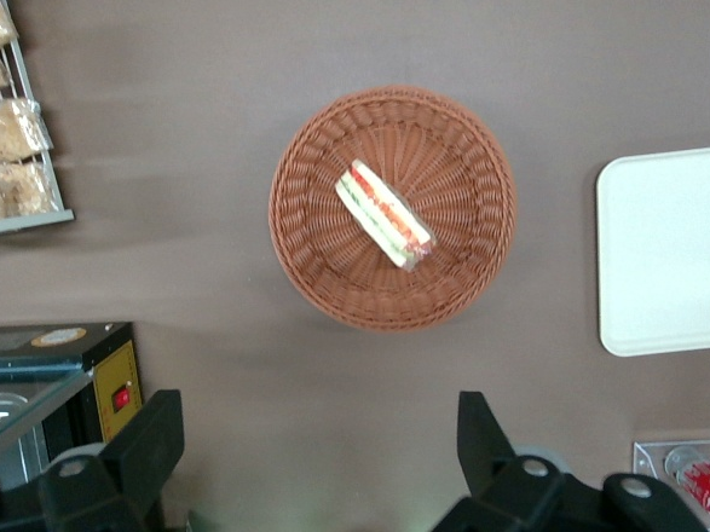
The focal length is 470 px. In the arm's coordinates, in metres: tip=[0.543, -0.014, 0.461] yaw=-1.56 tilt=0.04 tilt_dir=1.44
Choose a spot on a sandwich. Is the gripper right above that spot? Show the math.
Sandwich: at (384, 213)
Going straight down, the gripper lands at: (360, 233)
Gap right in the picture ≈ 0.028 m
Gap up in the picture ≈ 0.032 m
Picture right, in the arm's axes = (cos(yaw), sin(yaw)) = (cos(-1.56), sin(-1.56)) = (0.011, -1.000)
Picture up, in the arm's axes = (-sin(yaw), cos(yaw)) = (1.000, 0.011)
Move = gap right · picture right + gap up · picture up = 0.028 · (0.011, -1.000) + 0.032 · (1.000, 0.011) = (0.032, -0.028) m
Goal = tip + move = (0.543, -0.014) + (0.032, -0.028) = (0.575, -0.042) m
Length of the move = √(0.032² + (-0.028)²) = 0.043 m
Lined up (within 0.02 m)? 0.043 ≥ 0.02, so no
